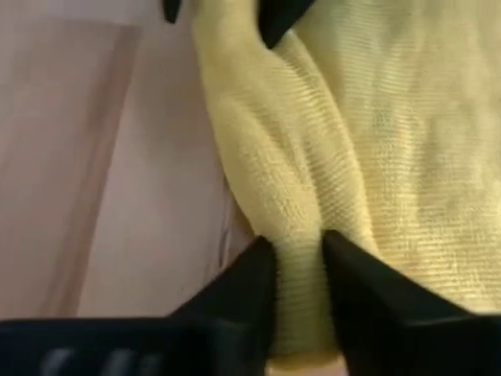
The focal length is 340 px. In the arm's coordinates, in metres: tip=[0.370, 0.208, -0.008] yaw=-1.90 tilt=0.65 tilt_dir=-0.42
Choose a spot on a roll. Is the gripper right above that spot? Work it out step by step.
Roll: pixel (452, 136)
Where the gripper would land: (300, 247)
Gap right in the picture ~ 0.062 m
Gap up in the picture ~ 0.043 m
Picture right, in the arm's axes = (cos(yaw), sin(yaw)) = (cos(-1.90), sin(-1.90)) = (-0.323, -0.946)
Picture up, in the arm's axes = (-sin(yaw), cos(yaw)) = (0.946, -0.323)
Move = gap right * picture right + gap up * picture up = 0.062 * (-0.323, -0.946) + 0.043 * (0.946, -0.323) = (0.021, -0.073) m
Target = tip + move = (0.370, 0.208) + (0.021, -0.073) = (0.391, 0.135) m
Length of the move = sqrt(0.021**2 + (-0.073)**2) = 0.076 m
Lined up (within 0.02 m)? 0.076 >= 0.02, so no
